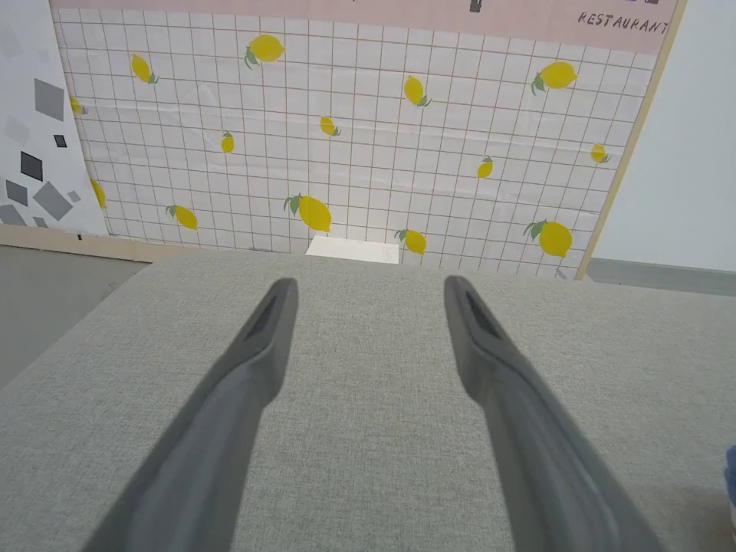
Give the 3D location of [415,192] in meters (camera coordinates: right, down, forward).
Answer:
(0.105, -0.188, 0.850)

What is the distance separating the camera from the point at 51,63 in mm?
742

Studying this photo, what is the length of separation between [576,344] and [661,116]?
2.914 ft

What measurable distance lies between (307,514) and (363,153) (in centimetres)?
73.0

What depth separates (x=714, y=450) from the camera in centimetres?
23.9

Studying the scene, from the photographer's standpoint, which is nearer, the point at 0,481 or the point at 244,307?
the point at 0,481

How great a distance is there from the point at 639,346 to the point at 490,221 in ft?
1.91

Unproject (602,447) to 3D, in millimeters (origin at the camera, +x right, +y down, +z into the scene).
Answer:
(143, 105, 235)

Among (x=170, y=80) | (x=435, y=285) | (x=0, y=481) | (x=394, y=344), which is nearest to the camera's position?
(x=0, y=481)

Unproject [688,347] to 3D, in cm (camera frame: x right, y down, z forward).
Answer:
(27.5, 6.2, 32.8)

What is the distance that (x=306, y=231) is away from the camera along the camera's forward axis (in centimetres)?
92.0

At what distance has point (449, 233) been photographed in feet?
2.93

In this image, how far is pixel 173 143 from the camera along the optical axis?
82.7cm

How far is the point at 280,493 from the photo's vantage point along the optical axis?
8.03 inches

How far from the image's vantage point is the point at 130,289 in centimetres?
36.7

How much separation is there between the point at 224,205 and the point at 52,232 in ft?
1.68

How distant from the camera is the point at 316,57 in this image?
2.360ft

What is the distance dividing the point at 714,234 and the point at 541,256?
0.56m

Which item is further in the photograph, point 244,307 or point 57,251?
point 57,251

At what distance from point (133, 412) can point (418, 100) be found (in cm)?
71.9

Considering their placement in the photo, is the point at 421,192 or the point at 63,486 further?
the point at 421,192

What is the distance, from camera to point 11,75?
0.76m

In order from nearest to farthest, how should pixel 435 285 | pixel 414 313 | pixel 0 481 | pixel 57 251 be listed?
pixel 0 481 < pixel 414 313 < pixel 435 285 < pixel 57 251
